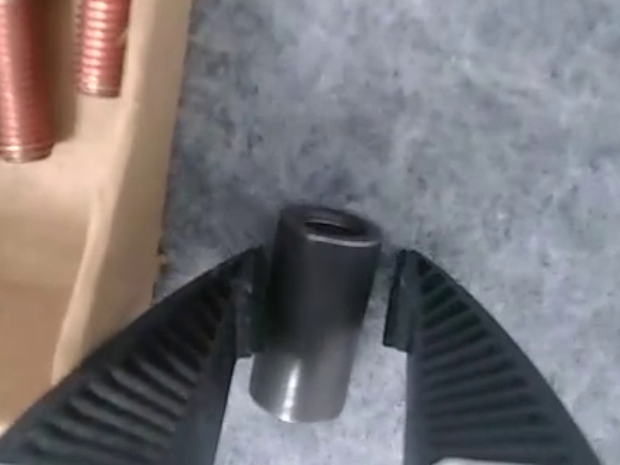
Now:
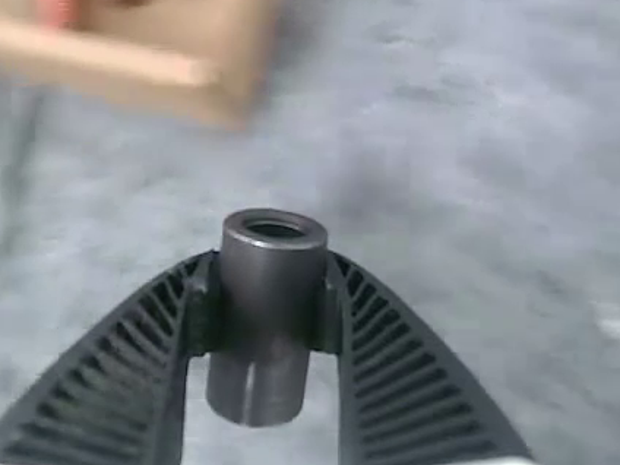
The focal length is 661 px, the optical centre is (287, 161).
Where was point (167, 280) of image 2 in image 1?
on the gripper
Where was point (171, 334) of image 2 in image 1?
on the gripper
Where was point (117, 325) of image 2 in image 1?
on the gripper
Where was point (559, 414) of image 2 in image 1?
out of view
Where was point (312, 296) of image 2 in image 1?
on the gripper
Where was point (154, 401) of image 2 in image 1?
on the gripper
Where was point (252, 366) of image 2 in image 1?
moved
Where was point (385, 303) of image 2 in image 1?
on the gripper
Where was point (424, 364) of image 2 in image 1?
on the gripper
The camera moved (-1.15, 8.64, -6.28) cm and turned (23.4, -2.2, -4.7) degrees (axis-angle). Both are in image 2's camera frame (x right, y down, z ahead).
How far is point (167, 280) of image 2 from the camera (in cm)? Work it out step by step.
Match in image 1: it moves with the camera, so can't triangulate
Depth by eye ≈ 11.9 cm
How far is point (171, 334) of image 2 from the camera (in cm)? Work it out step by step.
Match in image 1: it moves with the camera, so can't triangulate
Depth by eye ≈ 10.6 cm
